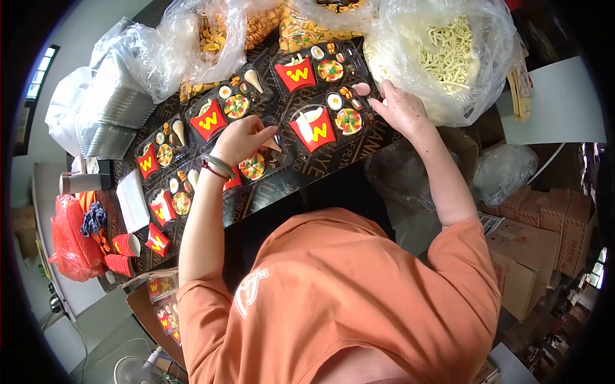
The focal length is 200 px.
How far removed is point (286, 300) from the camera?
0.21 m

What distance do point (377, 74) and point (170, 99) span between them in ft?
1.73

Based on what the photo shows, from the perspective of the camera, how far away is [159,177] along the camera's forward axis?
401mm

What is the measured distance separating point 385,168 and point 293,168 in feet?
1.65

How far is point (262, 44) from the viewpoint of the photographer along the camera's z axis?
0.37m

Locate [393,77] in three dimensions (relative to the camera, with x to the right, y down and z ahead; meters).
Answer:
(0.163, -0.240, 0.319)

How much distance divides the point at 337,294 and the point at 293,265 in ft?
0.24

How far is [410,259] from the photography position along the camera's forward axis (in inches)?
9.80

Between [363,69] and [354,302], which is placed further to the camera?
[363,69]

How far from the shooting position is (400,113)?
0.28 m

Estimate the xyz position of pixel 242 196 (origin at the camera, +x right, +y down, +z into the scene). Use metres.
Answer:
(-0.152, 0.000, 0.408)

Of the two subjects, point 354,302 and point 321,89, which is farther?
point 321,89

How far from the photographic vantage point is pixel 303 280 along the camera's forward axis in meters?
0.23

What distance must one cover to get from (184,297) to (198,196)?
16.6 centimetres

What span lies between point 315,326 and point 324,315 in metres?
0.02

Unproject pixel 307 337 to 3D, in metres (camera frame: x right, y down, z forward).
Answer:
(-0.005, 0.143, 0.161)

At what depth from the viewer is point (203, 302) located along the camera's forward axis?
0.22m

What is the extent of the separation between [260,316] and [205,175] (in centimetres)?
20.5

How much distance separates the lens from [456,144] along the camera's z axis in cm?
69.5

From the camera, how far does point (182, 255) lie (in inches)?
10.25
